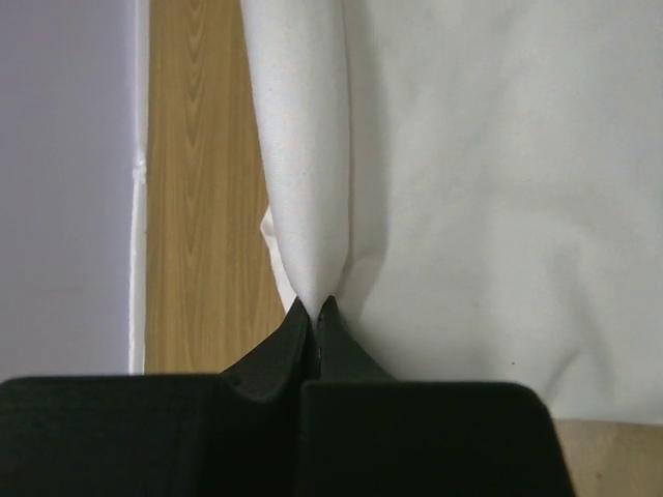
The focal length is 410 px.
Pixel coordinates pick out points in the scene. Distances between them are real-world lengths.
Measure how far the spot at pixel (477, 17) and the spot at pixel (229, 69) are from each other.
19.1 centimetres.

How much extra depth does the spot at pixel (154, 135) have over the spot at pixel (540, 140)?
18.3 centimetres.

dist the spot at pixel (643, 125) to the spot at pixel (540, 140)?
3.8 centimetres.

What's the distance from my viewpoint to the spot at pixel (71, 54)?
33.9 centimetres.

How far away from the viewer does the spot at pixel (643, 125) sit?
16.3 centimetres.

How far does the spot at pixel (229, 69) lie from the point of view of this shot?
30.5 centimetres.

